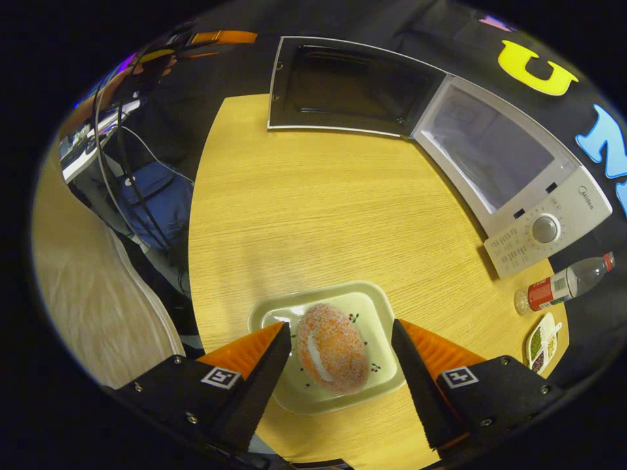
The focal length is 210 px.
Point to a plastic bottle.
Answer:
(566,287)

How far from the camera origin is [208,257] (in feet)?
0.743

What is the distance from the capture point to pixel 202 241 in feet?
0.773

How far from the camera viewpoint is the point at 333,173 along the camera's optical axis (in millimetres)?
324

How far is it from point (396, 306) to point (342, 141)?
35.5 cm

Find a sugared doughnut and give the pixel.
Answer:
(331, 346)

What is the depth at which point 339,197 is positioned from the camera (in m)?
0.297

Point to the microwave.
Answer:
(550, 209)

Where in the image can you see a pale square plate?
[324, 303]

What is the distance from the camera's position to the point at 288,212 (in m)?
0.272

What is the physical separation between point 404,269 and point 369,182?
0.171 metres

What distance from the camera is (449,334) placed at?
20.4 centimetres

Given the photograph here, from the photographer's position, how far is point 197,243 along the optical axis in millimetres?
234

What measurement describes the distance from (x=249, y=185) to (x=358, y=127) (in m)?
0.279

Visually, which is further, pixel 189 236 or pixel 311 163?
pixel 311 163

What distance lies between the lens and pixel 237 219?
0.846ft

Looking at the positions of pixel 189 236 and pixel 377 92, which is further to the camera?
pixel 377 92

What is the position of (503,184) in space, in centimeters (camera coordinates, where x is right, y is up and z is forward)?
(34.7, 11.3, 25.8)

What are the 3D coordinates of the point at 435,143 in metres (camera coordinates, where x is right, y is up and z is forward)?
(0.271, 0.244, 0.377)

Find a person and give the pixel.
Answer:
(151, 72)

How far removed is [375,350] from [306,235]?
0.175 meters
